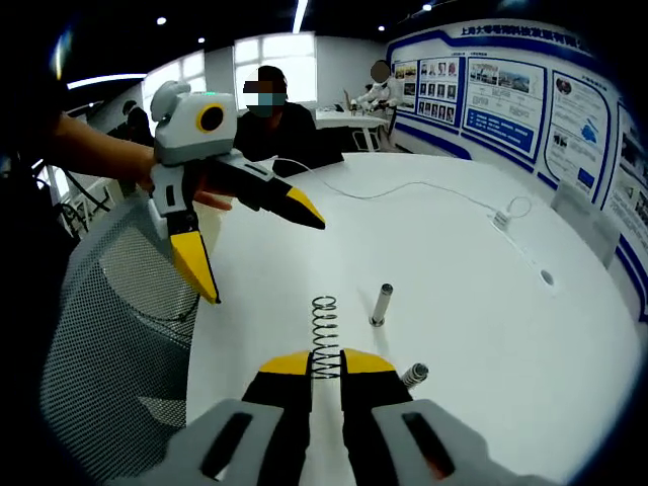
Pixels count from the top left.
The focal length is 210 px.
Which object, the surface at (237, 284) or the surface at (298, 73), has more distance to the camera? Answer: the surface at (298, 73)
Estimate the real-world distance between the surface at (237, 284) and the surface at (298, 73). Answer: about 181.2 inches
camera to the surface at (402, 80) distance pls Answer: about 114.8 inches
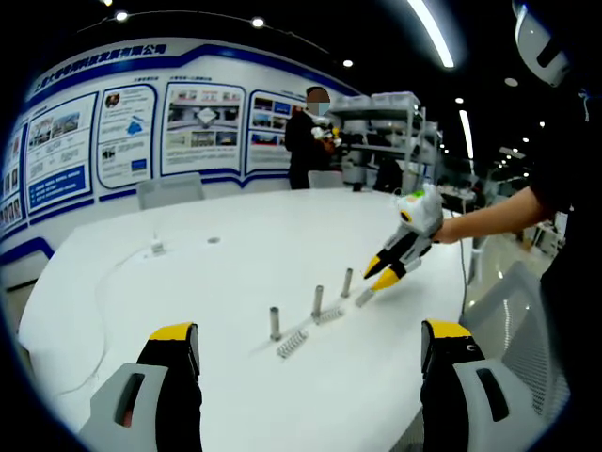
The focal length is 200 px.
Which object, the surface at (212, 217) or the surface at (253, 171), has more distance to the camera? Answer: the surface at (253, 171)
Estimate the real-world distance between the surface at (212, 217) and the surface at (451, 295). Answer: about 32.4 inches
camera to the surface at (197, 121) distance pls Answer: about 65.2 inches
